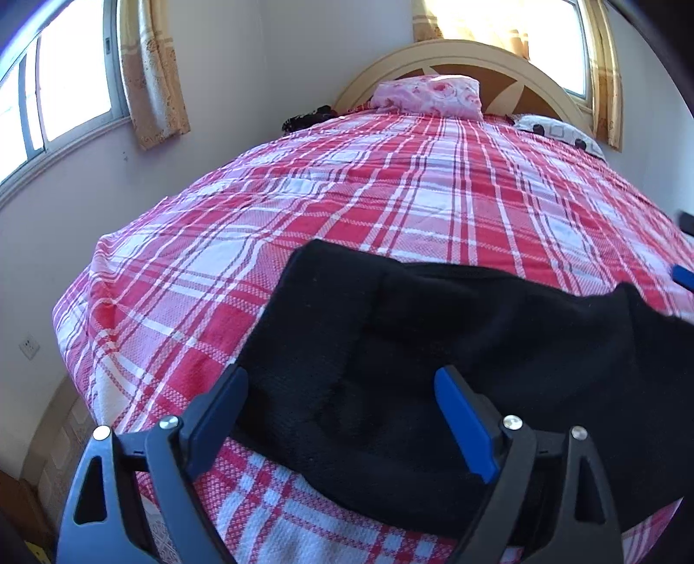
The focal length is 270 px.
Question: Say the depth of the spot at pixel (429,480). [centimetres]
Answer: 7.7 cm

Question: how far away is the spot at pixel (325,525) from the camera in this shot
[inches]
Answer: 3.2 in

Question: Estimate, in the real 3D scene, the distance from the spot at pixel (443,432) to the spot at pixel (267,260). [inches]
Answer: 6.7 in

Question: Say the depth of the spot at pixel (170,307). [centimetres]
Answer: 17.9 cm

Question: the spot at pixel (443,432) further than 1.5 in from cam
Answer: Yes

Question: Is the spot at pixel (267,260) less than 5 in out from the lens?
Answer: No

